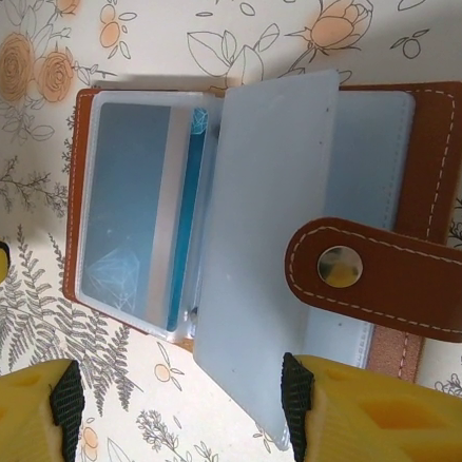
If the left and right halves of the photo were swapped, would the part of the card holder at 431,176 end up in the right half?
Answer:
No
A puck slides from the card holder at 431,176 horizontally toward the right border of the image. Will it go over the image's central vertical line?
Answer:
No
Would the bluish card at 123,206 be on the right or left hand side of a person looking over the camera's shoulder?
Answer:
Left
